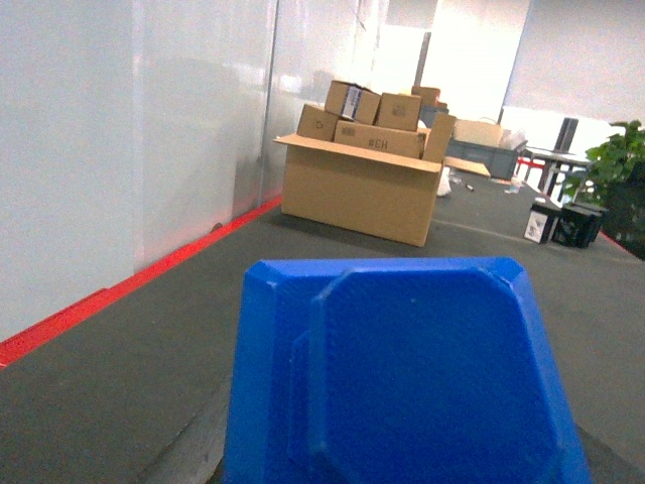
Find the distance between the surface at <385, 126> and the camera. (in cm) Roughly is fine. 119 centimetres.
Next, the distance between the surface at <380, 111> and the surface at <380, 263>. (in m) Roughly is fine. 1.20 metres.
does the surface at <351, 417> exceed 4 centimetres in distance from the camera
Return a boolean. True
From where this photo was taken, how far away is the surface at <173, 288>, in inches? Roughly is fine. 30 inches.
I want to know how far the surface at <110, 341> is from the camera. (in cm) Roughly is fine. 60 centimetres.
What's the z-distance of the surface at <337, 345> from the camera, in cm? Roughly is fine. 6 centimetres.
